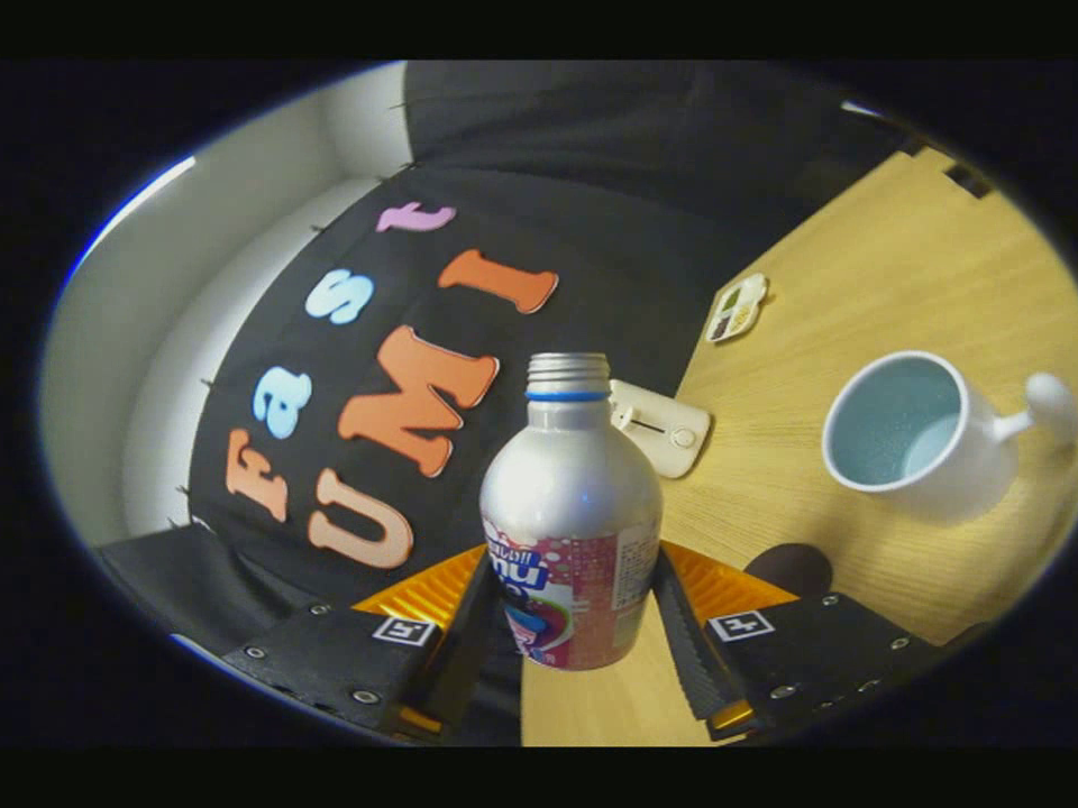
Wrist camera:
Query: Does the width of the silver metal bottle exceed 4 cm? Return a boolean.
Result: true
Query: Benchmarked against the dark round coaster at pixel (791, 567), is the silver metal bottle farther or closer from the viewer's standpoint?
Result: closer
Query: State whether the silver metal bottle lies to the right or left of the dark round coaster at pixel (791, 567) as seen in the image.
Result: left
